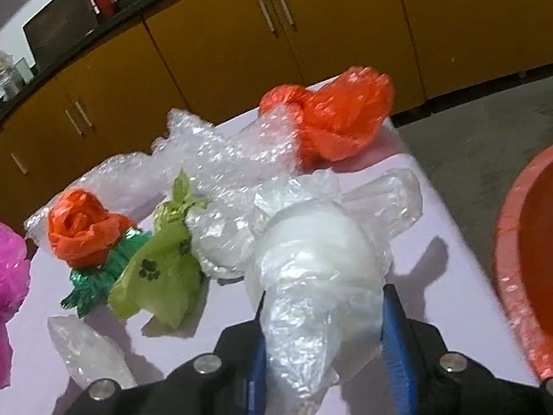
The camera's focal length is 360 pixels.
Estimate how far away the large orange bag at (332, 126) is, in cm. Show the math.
Real size ~ 6.1 cm
Edges: (323, 87), (341, 159)
Apparent size = sqrt((341 - 323)**2 + (159 - 87)**2) = 74 px
Distance = focal length * real size / apparent size = 360 * 6.1 / 74 = 29.7 cm
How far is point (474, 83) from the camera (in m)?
1.16
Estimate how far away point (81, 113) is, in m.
0.98
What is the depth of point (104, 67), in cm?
91.0
